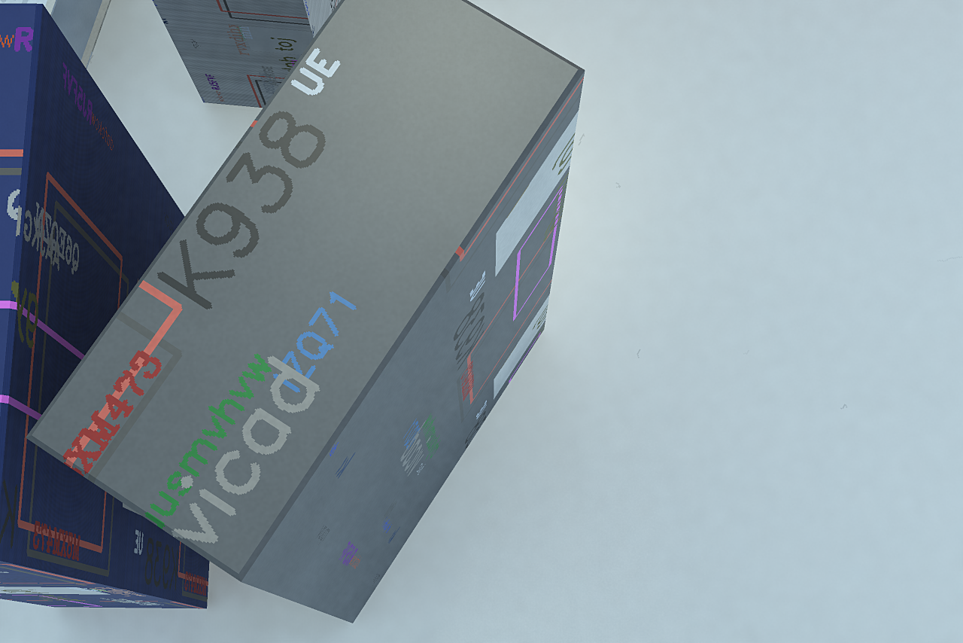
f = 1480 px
Query: What distance is the spot at column 61, row 25 from the camera at?
A: 0.394 meters
B: 0.763 meters
Result: A
Query: What distance is the box at column 336, row 303 from the camera at?
A: 0.441 meters
B: 0.217 meters
Result: B
Query: What distance is the spot at column 76, row 361 from the camera at?
A: 0.258 meters
B: 0.088 meters
C: 0.126 meters
D: 0.180 meters
Result: A
Query: What distance is the spot at column 848, row 403 from the camera at?
A: 0.221 meters
B: 0.392 meters
Result: B
Query: What distance is the spot at column 110, row 409 from the camera at?
A: 0.115 meters
B: 0.213 meters
Result: B
Query: What distance is the spot at column 146, row 188 from the camera at?
A: 0.457 meters
B: 0.309 meters
Result: B
